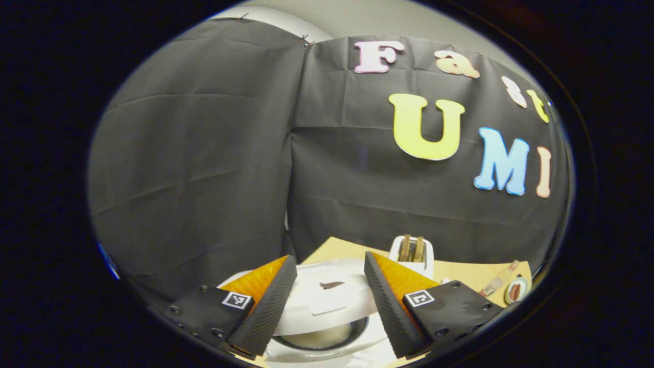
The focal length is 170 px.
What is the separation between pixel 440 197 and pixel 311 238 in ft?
2.14

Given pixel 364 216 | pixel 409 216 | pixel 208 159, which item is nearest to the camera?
pixel 208 159

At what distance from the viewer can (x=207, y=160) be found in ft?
1.53

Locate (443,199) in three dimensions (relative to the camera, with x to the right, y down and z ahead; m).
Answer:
(0.415, 0.052, 0.478)

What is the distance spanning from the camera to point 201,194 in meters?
0.47

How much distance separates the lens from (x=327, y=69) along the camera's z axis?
1.948 feet

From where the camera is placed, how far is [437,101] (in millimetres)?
413

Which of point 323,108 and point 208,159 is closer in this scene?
point 208,159

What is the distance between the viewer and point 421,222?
53.2 centimetres

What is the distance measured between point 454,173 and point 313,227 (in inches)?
26.87

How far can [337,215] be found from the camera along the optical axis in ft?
2.33

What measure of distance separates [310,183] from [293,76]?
639mm

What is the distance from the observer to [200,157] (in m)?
0.44

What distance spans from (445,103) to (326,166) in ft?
1.89

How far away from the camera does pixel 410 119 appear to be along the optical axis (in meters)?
0.48

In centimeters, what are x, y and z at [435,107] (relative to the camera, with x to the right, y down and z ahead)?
(39.6, -33.1, 43.3)

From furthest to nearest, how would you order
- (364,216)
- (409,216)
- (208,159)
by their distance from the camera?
1. (364,216)
2. (409,216)
3. (208,159)

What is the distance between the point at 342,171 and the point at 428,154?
351 mm

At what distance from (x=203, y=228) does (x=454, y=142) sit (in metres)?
0.99

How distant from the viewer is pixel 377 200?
1.997 ft

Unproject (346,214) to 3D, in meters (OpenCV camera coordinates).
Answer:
(0.079, 0.134, 0.686)

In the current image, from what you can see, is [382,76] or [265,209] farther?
[265,209]

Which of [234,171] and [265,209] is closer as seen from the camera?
[234,171]
